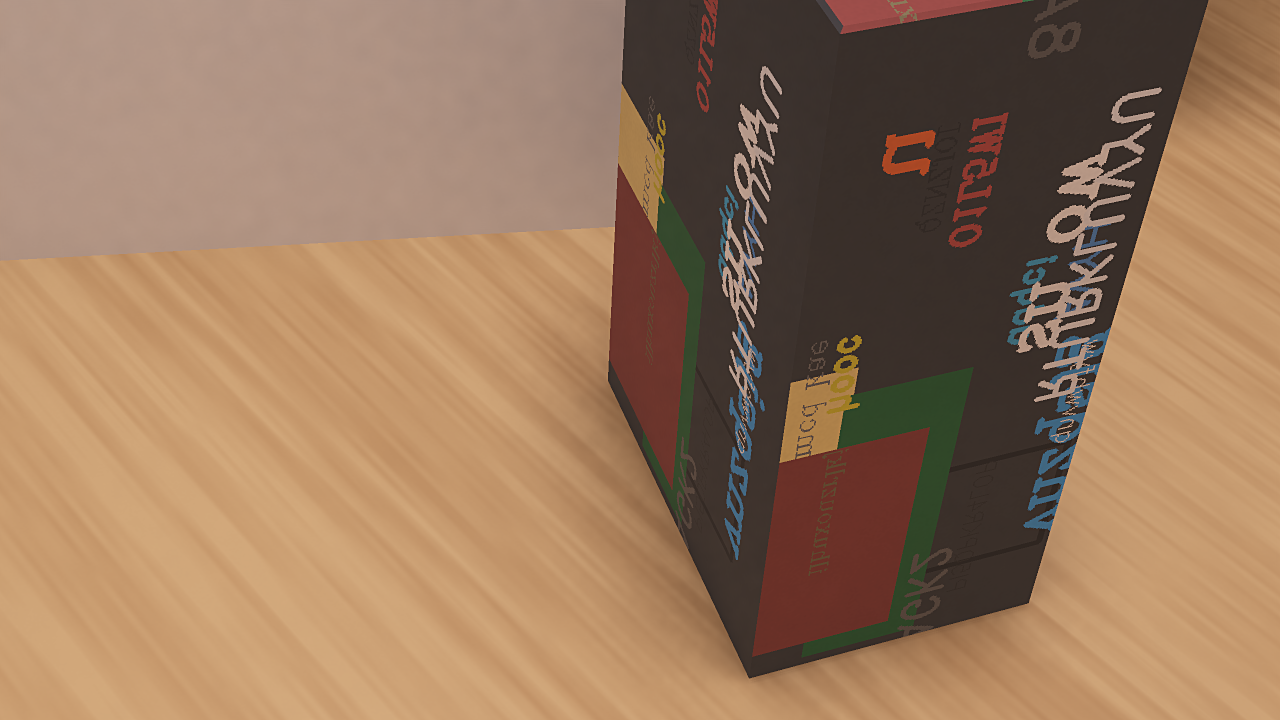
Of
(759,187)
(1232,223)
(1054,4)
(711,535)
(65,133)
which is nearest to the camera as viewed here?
(1054,4)

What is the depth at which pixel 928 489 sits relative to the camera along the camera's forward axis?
14.92 inches

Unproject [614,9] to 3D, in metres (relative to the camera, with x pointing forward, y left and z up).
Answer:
(0.457, 0.006, 0.083)

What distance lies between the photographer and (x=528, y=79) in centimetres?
46.8

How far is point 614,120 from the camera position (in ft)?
1.58

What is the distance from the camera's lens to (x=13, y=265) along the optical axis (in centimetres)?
48.5

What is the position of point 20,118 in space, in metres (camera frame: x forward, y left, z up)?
(0.456, 0.146, 0.057)

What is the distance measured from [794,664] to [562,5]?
0.534ft

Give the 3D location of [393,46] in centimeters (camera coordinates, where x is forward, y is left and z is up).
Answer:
(45.6, 5.8, 7.4)

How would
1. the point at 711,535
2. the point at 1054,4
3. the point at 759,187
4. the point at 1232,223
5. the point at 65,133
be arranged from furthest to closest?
the point at 1232,223 > the point at 65,133 > the point at 711,535 > the point at 759,187 > the point at 1054,4

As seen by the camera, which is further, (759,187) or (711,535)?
(711,535)

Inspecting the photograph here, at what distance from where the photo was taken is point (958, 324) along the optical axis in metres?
0.35

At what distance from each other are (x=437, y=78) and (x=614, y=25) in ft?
0.14

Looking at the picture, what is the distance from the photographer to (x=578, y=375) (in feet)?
1.53

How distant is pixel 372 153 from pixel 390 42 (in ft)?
0.11

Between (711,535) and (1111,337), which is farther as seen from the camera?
(1111,337)

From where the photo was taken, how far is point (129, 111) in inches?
18.08

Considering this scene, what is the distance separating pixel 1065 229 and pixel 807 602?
98 millimetres

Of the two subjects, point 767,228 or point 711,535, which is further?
point 711,535

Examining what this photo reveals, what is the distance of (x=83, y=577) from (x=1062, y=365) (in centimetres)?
21.1

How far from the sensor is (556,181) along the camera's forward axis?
0.49 meters

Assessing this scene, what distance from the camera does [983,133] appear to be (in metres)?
0.32

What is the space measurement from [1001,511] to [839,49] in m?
0.14
